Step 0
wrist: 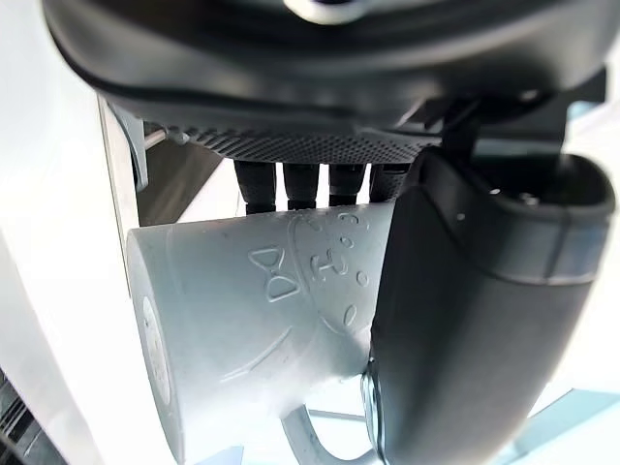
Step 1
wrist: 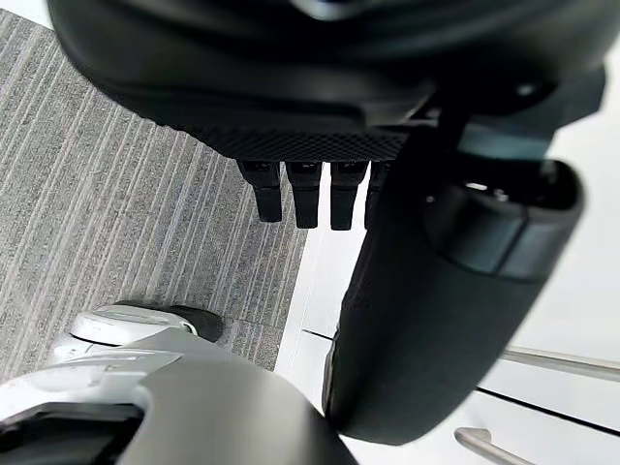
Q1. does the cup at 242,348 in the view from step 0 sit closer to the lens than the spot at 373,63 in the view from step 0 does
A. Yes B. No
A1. B.

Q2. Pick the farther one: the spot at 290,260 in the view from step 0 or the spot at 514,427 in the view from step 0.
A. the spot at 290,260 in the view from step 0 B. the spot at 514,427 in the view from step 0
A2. A.

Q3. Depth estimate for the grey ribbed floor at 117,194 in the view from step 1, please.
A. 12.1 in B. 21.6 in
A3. B.

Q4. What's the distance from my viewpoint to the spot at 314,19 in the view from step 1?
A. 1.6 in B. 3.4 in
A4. A.

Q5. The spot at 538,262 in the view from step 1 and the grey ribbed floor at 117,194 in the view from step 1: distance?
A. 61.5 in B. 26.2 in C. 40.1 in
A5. B.

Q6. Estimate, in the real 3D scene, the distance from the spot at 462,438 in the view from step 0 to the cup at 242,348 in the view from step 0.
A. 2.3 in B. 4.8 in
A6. A.

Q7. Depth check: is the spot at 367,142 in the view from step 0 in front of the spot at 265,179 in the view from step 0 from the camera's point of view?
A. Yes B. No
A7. A.

